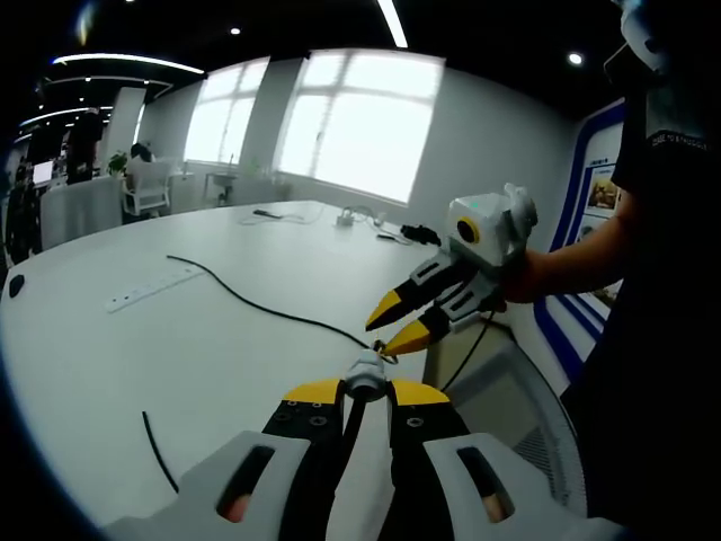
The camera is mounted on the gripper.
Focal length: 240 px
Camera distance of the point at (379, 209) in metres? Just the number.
2.44
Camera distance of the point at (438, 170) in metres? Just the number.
2.12
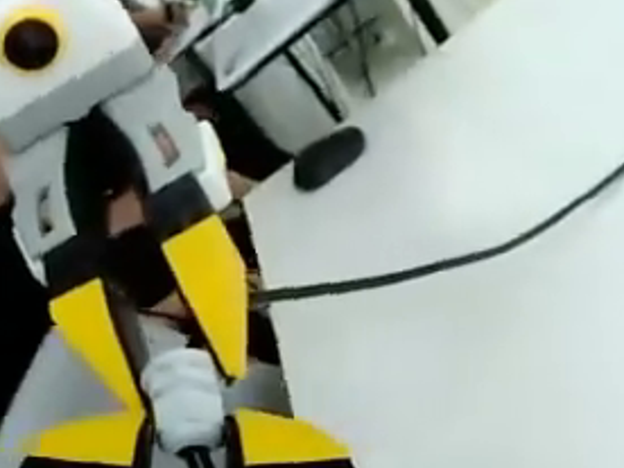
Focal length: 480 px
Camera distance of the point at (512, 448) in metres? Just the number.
0.24
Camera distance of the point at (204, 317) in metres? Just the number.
0.15
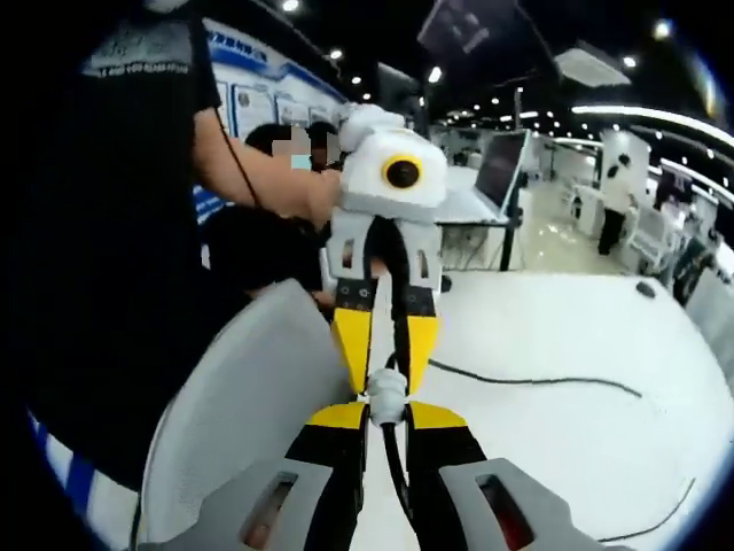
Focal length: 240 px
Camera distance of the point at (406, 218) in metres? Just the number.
0.17
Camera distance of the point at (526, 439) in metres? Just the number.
0.24
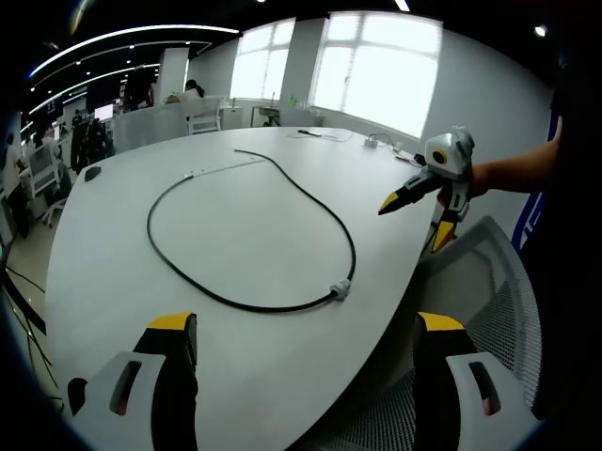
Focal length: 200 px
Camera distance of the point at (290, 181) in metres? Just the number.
0.56
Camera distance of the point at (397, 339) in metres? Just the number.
0.24
